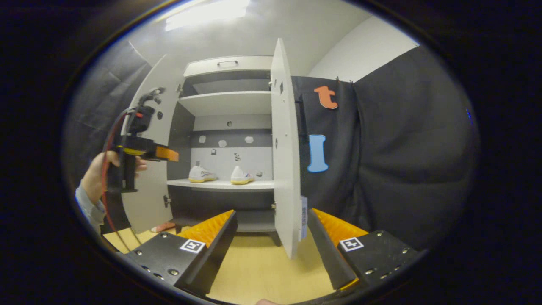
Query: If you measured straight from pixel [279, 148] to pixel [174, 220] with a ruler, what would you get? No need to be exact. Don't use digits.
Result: fifty-five centimetres
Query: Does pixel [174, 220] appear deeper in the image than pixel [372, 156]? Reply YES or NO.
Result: NO
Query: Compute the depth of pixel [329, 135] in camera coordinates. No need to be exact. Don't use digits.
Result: one hundred one centimetres
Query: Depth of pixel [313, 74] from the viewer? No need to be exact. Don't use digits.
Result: two hundred six centimetres
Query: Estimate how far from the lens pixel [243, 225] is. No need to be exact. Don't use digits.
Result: forty-six centimetres
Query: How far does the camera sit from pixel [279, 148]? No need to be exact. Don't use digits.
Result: thirty-eight centimetres
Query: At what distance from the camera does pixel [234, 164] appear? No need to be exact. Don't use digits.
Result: seventy-six centimetres
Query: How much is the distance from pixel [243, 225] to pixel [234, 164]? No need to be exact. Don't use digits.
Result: forty centimetres
